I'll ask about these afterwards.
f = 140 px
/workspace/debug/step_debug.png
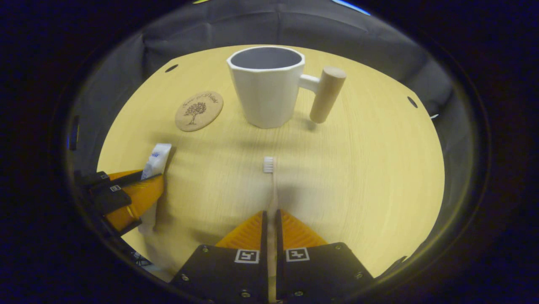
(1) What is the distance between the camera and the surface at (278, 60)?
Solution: 13 centimeters
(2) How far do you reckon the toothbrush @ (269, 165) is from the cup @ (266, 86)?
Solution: 10 centimeters
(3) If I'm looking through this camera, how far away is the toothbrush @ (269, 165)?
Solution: 17 centimeters
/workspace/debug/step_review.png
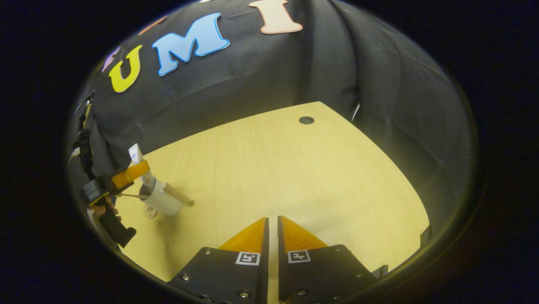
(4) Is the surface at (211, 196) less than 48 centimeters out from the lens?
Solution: Yes
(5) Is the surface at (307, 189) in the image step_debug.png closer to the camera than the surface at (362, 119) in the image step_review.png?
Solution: Yes
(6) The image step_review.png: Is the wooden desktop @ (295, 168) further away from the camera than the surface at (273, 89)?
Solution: No
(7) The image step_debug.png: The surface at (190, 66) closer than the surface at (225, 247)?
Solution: No
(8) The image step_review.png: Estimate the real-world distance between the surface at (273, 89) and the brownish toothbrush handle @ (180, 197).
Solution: 55 centimeters
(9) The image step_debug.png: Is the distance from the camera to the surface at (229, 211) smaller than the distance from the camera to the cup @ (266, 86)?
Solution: No
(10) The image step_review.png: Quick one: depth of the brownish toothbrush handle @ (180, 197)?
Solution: 25 centimeters
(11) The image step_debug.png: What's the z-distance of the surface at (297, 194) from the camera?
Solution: 16 centimeters
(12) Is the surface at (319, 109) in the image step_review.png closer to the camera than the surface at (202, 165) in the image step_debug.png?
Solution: No
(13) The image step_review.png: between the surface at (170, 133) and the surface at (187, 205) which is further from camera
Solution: The surface at (170, 133)
